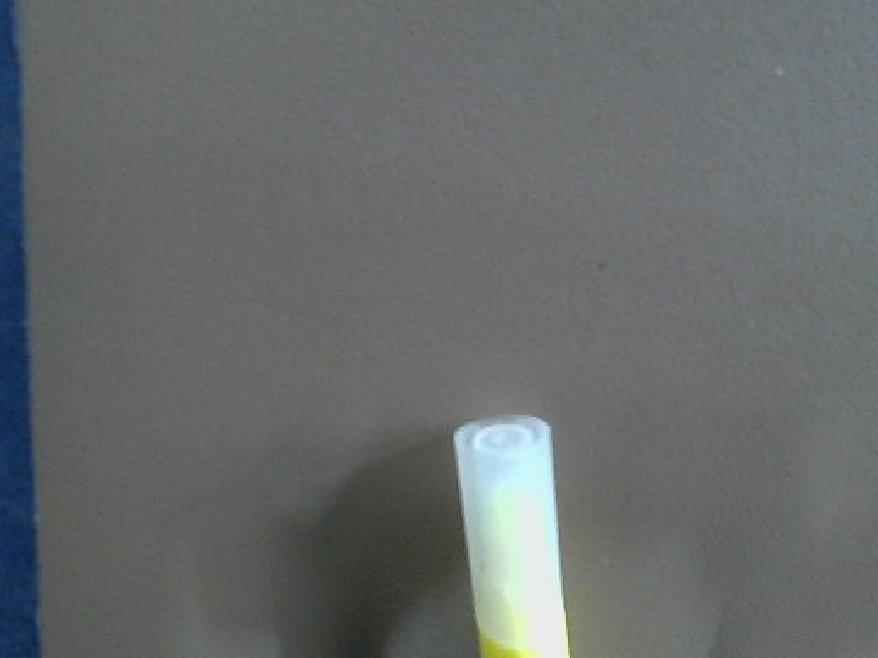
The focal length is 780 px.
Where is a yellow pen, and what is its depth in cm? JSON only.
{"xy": [505, 451], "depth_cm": 12.7}
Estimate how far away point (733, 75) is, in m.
0.116
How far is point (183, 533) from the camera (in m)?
0.141
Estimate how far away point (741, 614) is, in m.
0.145
